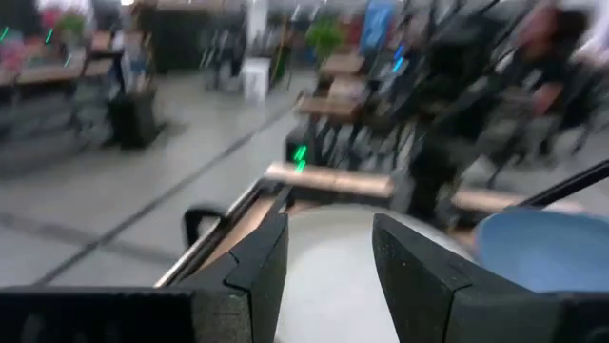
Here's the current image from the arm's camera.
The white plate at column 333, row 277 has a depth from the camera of 1 foot.
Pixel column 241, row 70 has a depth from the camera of 17 feet.
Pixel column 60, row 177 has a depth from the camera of 8 feet.
